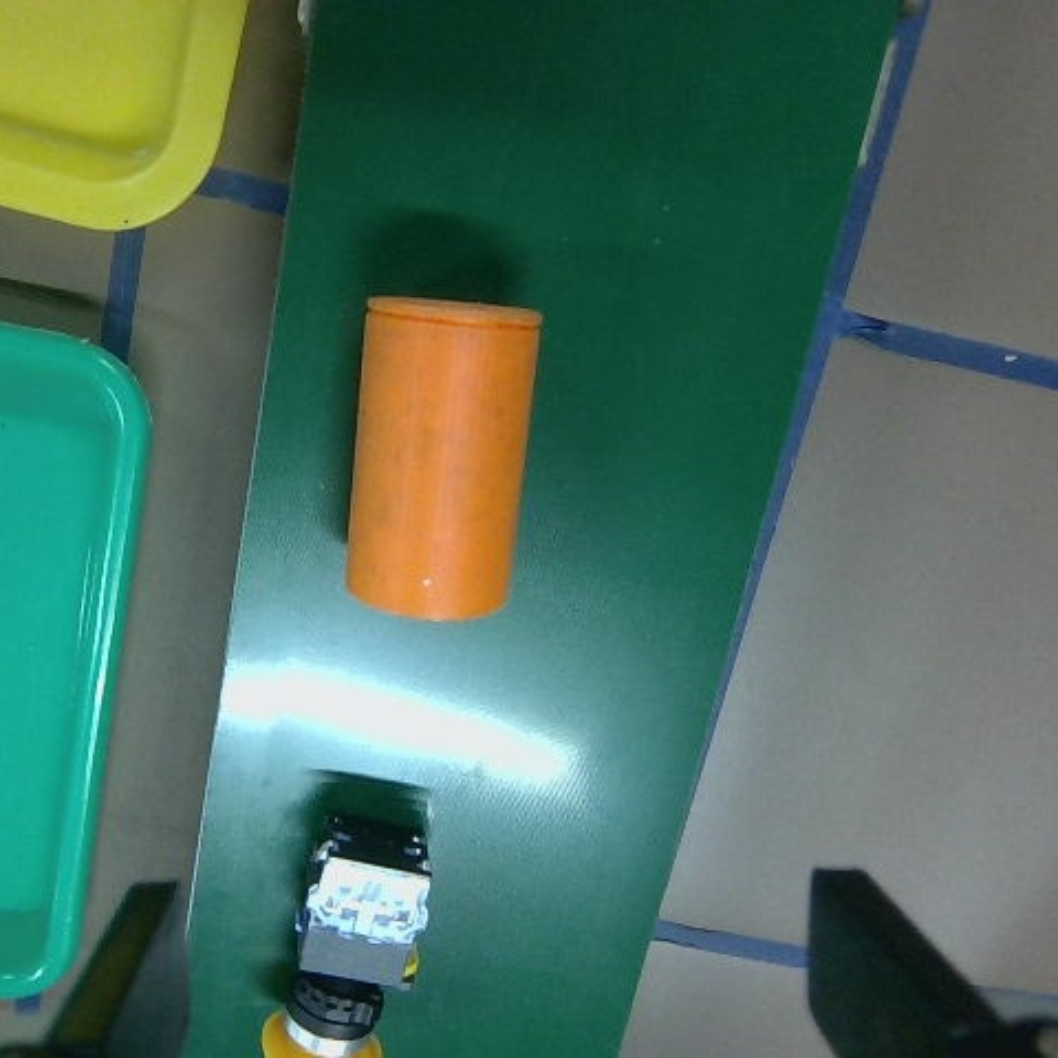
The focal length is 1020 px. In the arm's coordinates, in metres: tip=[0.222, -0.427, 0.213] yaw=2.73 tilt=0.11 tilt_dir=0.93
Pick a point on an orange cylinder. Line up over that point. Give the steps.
Orange cylinder: pixel (446, 364)
Where the gripper would land: (467, 628)
Error right in the picture ≈ -0.005 m
Error up in the picture ≈ 0.080 m
Picture right, in the arm's axes = (cos(yaw), sin(yaw)) = (cos(2.73), sin(2.73)) = (-0.916, 0.400)
Picture up, in the arm's axes = (-sin(yaw), cos(yaw)) = (-0.400, -0.916)
Move = error right × picture right + error up × picture up = -0.005 × (-0.916, 0.400) + 0.080 × (-0.400, -0.916) = (-0.027, -0.075) m
New position = tip + move = (0.222, -0.427) + (-0.027, -0.075) = (0.195, -0.502) m
Distance to move = √((-0.027)² + (-0.075)²) = 0.080 m
Already lined up (within 0.02 m)? 0.080 ≥ 0.02, so no
